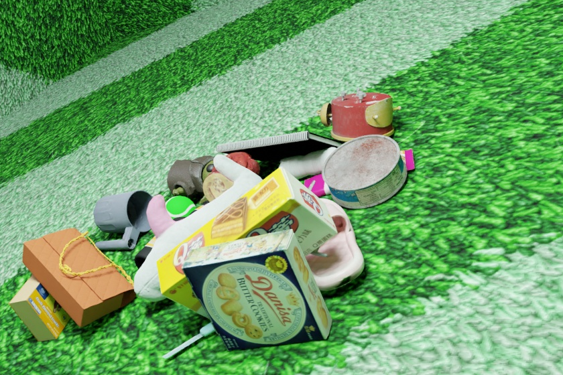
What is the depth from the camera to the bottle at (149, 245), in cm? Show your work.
Edges: (136, 267), (206, 202)
Actual size parallel to the image plane ~ 16.9 cm
Size in pixels = sqrt((206 - 136)**2 + (267 - 202)**2) = 96 px
Focal length ~ 620 px
Distance from the camera = focal length * actual size / size in pixels = 620 * 16.9 / 96 = 109.1 cm
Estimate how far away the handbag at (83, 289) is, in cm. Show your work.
Edges: (43, 236), (111, 312)
Actual size parallel to the image plane ~ 16.9 cm
Size in pixels = sqrt((111 - 43)**2 + (312 - 236)**2) = 102 px
Distance from the camera = focal length * actual size / size in pixels = 620 * 16.9 / 102 = 102.7 cm
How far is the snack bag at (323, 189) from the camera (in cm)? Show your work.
Edges: (306, 187), (414, 157)
Actual size parallel to the image plane ~ 19.1 cm
Size in pixels = sqrt((414 - 306)**2 + (187 - 157)**2) = 112 px
Distance from the camera = focal length * actual size / size in pixels = 620 * 19.1 / 112 = 105.7 cm
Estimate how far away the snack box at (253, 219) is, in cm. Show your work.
Edges: (173, 301), (315, 193)
Actual size parallel to the image plane ~ 24.1 cm
Size in pixels = sqrt((315 - 173)**2 + (301 - 193)**2) = 178 px
Distance from the camera = focal length * actual size / size in pixels = 620 * 24.1 / 178 = 83.9 cm
